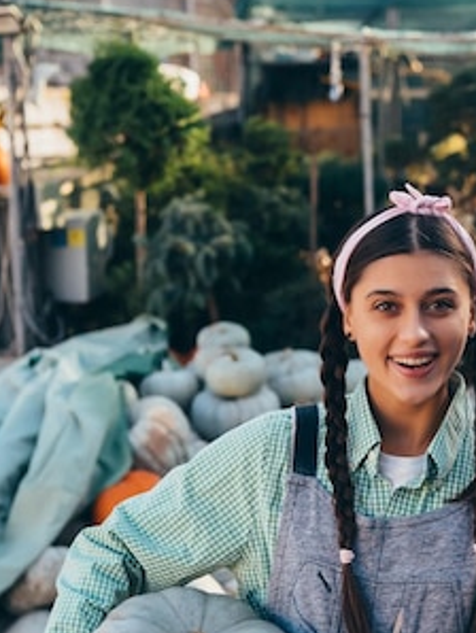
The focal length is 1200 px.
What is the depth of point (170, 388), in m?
6.469
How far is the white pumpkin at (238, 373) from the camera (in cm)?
635.9
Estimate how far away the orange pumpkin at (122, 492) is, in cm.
539.5
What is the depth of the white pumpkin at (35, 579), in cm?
484.4
